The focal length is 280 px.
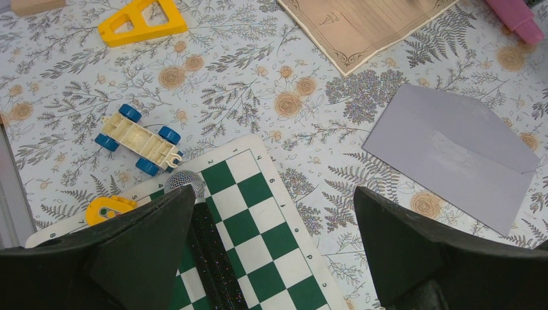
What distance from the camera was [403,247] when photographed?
9.1 cm

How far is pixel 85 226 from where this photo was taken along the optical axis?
361 millimetres

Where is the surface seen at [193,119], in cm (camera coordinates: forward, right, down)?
(40.4, -11.9, -5.6)

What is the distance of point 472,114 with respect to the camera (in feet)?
1.343

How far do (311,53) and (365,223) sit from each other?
36.3cm

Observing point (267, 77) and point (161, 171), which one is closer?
point (161, 171)

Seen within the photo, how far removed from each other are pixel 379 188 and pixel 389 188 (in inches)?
0.60

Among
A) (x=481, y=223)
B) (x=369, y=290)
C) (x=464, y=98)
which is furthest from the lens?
(x=464, y=98)

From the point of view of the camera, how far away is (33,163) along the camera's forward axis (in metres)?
0.384

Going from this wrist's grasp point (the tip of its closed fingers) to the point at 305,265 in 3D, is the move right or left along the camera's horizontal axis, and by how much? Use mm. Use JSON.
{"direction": "right", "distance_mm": 41}

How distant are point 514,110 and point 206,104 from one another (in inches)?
18.22

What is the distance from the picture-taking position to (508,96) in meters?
0.420

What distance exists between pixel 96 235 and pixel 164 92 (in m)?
0.374

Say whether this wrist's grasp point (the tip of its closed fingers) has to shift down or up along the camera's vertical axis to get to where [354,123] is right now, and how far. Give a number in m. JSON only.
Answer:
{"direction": "up", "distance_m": 0.070}

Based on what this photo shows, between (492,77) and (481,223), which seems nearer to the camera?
(481,223)

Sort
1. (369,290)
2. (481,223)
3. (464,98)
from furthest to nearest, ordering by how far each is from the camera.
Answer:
(464,98) → (481,223) → (369,290)

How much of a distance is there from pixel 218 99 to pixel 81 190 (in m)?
0.226

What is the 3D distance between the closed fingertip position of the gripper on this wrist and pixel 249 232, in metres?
0.226

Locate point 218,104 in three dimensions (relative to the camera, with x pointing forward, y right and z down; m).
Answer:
(0.411, -0.084, -0.079)

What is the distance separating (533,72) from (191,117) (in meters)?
0.534

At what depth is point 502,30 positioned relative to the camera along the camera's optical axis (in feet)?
1.489

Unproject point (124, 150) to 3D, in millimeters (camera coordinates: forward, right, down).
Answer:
(390, -213, -10)

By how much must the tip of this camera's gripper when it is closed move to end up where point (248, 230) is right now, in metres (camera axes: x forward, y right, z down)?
(0.211, -0.033, 0.075)

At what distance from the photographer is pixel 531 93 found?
0.422 meters

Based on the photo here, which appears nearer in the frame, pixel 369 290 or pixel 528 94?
pixel 369 290

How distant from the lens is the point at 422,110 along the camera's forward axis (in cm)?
41.1

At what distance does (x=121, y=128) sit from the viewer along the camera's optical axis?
35.3 cm
